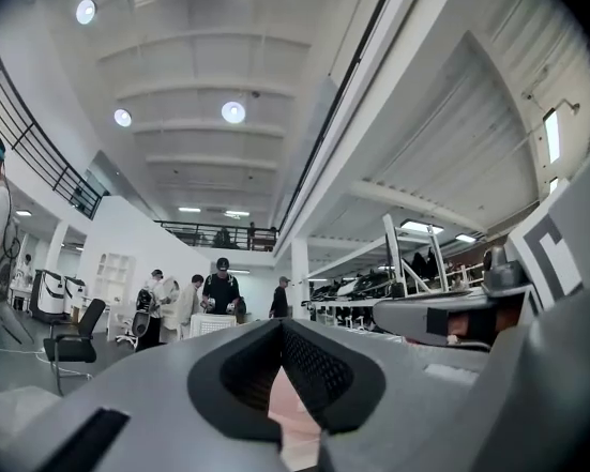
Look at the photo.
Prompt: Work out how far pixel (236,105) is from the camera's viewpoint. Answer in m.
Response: 2.893 metres

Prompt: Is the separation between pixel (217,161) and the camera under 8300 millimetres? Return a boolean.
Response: true

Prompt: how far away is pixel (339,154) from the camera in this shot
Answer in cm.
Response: 158.2 centimetres

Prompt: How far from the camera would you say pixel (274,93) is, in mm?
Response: 3225 millimetres

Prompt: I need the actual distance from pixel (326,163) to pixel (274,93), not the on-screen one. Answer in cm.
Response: 306.7 centimetres

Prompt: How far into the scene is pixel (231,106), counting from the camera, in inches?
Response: 113.6 inches

